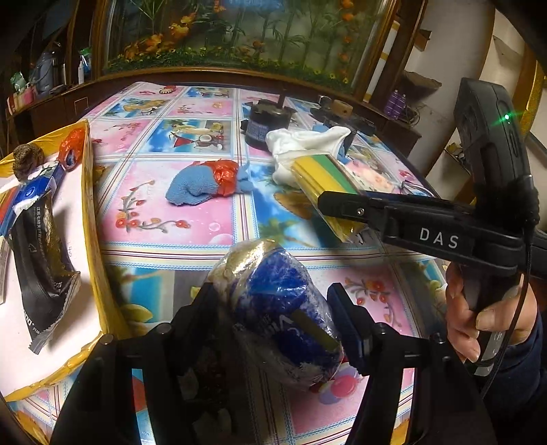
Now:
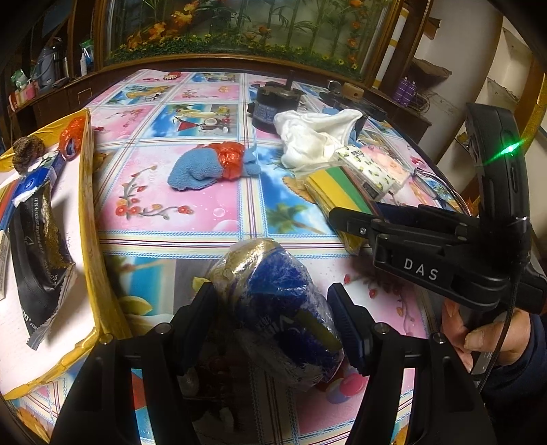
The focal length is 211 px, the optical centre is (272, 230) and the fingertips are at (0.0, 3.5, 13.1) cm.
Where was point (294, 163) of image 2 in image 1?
[285, 179]
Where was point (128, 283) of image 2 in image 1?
[129, 292]
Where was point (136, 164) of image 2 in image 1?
[135, 179]
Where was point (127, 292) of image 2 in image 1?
[128, 300]
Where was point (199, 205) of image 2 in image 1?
[195, 220]
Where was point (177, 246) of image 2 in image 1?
[175, 258]
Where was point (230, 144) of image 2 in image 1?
[225, 162]
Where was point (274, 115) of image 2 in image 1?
[266, 133]
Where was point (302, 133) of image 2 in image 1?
[292, 150]
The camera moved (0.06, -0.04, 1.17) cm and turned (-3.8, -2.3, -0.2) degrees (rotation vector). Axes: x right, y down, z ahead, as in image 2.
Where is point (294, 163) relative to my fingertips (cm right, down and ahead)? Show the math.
In image 1: (285, 179)
Lens distortion: small
Corrected for the turn = (285, 179) rotated by (3.8, 2.3, 0.2) degrees = (294, 164)
Shift in y = 164 - 163 = 1 px, too small to triangulate
Depth by eye ~ 21.1 cm
Right of the camera ~ 2.3 cm
Down from the camera ~ -7.0 cm
From the fingertips = (right, down, depth) - fingertips = (2.3, -7.0, 21.1) - (0.0, 3.5, 13.1) = (2.3, -10.5, 8.0) cm
Would closing now pinch that exact spot? no
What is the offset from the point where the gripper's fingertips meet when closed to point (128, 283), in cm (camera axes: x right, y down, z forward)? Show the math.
In image 1: (129, 292)
Lens distortion: noticeable, but triangulation still works here
Corrected for the turn = (129, 292) rotated by (3.8, 2.3, 0.2) degrees = (143, 275)
Shift in x = 143 - 128 = 15 px
Pixels from centre = 143 - 272 = -129 px
Depth = (focal length * move right - pixels from centre * move ahead) / shift = (211 * 0.06 - (-129) * 1.17) / 15 = (12.66 - (-150.93)) / 15 = 163.59 / 15 = 10.9 cm
Right of the camera ~ -9.3 cm
Down from the camera ~ 3.4 cm
From the fingertips = (right, down, depth) - fingertips = (-9.3, 3.4, 10.9) - (0.0, 3.5, 13.1) = (-9.3, -0.1, -2.2) cm
Would closing now pinch that exact spot? no
